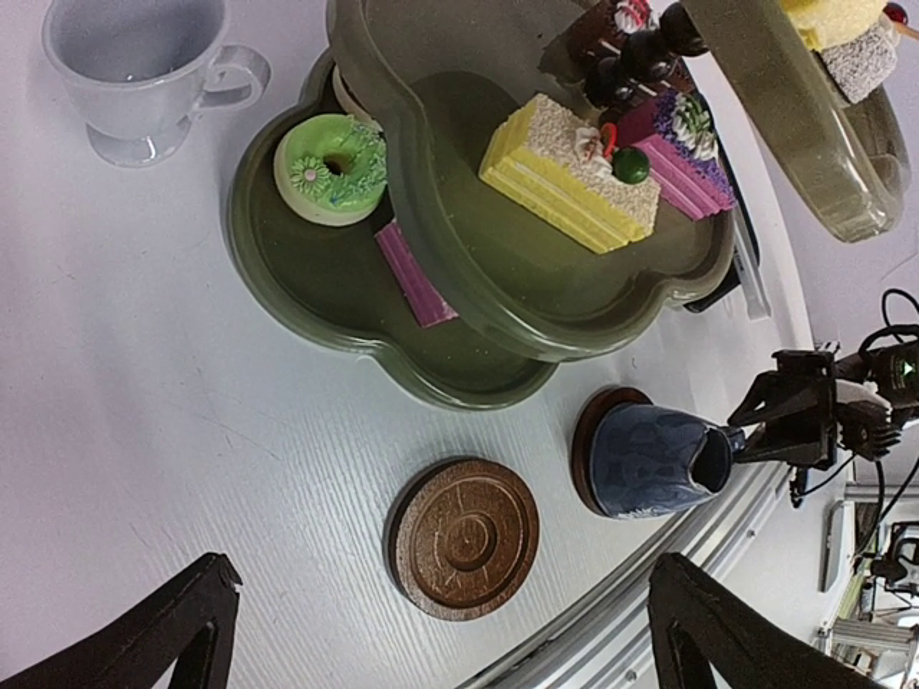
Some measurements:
Prompt: From the camera's view, which side of the white cup faces away from the green doughnut, left or right, so a sideways reach there won't hit the green doughnut?
Response: left

Prompt: If this image were projected onto a thin screen and watched from behind the screen, would the white cup appear to the left or right of the green doughnut?
Response: right

